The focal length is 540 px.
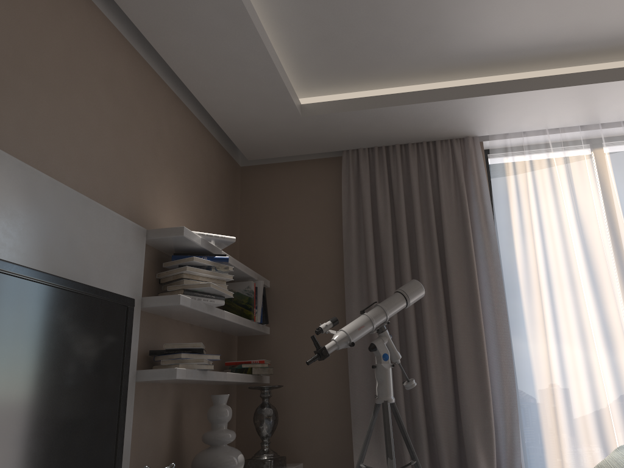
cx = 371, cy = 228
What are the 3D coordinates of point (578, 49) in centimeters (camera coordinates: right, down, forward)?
(124, -107, 320)

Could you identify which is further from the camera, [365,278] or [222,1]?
[365,278]

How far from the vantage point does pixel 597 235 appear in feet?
11.5

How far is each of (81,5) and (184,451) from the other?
2207mm

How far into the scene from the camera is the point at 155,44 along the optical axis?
267cm

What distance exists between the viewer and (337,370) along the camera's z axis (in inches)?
141

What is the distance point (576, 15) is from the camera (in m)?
2.91

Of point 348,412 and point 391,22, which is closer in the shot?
point 391,22

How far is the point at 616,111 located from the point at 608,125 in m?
0.18

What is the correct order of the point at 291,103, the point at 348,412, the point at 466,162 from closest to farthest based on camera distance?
the point at 291,103 → the point at 348,412 → the point at 466,162

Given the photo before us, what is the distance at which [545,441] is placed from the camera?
3215 millimetres

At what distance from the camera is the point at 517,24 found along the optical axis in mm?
2955

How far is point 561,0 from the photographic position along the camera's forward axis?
2789 millimetres

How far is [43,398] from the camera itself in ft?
5.30

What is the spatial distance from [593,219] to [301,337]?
2109 mm

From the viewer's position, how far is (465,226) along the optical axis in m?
3.59

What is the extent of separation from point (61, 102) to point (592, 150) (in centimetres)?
320

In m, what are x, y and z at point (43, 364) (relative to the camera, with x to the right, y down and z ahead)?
(-0.99, 0.41, 1.63)

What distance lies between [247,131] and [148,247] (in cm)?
122

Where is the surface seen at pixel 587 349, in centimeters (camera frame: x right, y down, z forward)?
(134, 75, 332)

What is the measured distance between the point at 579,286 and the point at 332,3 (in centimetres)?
226

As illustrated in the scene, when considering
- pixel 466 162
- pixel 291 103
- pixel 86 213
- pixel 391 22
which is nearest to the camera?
pixel 86 213

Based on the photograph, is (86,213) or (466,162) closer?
(86,213)
